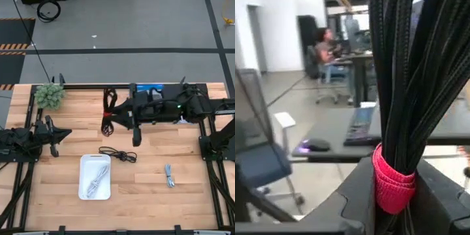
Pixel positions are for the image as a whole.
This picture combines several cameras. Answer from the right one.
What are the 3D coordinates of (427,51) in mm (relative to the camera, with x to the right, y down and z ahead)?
(22, -19, 75)

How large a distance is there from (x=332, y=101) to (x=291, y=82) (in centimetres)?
157.5

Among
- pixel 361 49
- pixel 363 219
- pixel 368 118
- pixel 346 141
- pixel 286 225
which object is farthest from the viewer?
pixel 361 49

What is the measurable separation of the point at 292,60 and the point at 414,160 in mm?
6222

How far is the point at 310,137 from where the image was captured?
114.7 centimetres

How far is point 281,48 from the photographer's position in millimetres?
6001

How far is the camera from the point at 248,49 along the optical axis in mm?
5942

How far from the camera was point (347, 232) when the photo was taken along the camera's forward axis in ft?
0.127

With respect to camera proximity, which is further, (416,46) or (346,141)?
(346,141)

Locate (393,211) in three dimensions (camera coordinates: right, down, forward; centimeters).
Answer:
(1.5, 3.4, 9.2)

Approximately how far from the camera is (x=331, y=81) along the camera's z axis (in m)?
4.910

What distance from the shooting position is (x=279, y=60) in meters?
6.099

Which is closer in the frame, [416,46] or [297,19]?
[416,46]

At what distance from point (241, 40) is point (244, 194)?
6.017 meters

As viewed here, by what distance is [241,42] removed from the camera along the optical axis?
230.97 inches

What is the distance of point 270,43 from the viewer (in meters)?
6.037

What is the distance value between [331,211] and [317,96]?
16.153 feet
